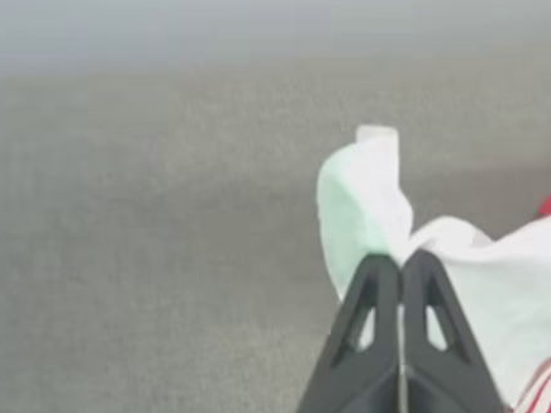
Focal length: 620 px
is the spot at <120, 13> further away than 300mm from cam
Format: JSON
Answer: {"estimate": true}
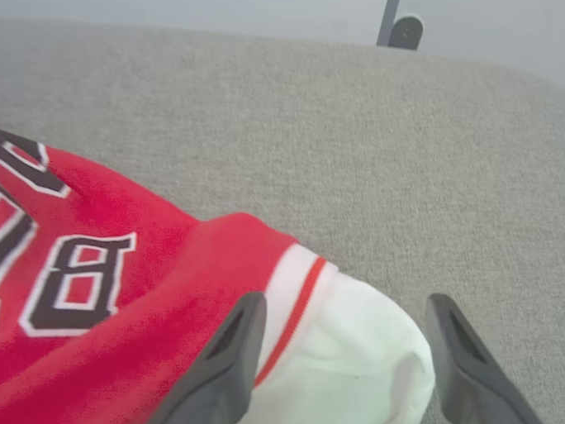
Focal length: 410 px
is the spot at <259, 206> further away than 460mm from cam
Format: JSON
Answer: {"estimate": false}
